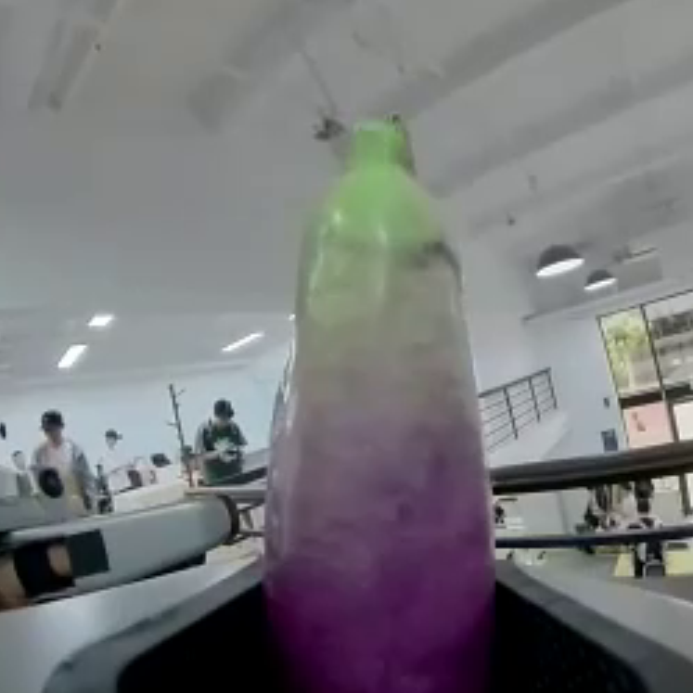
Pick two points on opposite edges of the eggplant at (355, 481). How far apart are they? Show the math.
Physical size ~ 4.9 cm
Endpoints: (268, 481), (488, 481)
Size in the image = 488 - 268 = 220 px
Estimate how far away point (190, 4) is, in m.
2.021
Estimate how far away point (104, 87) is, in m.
2.332
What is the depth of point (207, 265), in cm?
307.2
